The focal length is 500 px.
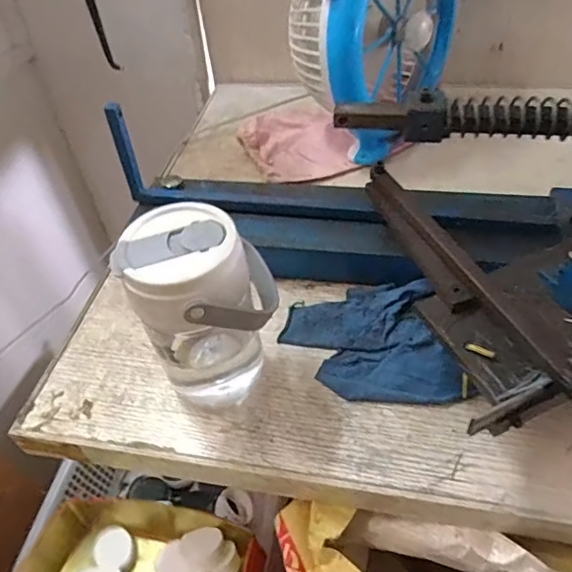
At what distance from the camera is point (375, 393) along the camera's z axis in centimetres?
40.0

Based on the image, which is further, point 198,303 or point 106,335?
point 106,335

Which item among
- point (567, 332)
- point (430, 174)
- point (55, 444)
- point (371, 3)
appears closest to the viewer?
point (567, 332)

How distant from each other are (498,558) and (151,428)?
27.1cm

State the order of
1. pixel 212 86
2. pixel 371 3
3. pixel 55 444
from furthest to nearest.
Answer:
pixel 212 86
pixel 371 3
pixel 55 444

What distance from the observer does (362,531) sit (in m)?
0.389

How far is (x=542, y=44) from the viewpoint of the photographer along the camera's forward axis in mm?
675

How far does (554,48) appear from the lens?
0.675 m

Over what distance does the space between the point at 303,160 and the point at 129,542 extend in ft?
1.739

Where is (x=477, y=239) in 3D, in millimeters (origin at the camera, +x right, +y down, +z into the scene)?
(169, -41, 443)

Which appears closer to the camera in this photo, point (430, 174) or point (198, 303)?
point (198, 303)

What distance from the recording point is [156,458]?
38.5 cm

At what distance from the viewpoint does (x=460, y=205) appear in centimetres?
48.0

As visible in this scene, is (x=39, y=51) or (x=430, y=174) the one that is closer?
(x=430, y=174)

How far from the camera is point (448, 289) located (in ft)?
1.235

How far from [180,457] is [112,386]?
0.094m

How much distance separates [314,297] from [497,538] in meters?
0.243

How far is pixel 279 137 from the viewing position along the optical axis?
2.164 ft

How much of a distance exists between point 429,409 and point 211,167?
0.418 meters

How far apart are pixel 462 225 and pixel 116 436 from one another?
13.56 inches

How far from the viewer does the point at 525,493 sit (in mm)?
342

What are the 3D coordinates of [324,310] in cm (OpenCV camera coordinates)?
(3.5, 2.2, 46.1)

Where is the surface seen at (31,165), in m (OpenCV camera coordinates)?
(-0.459, -0.218, 0.906)
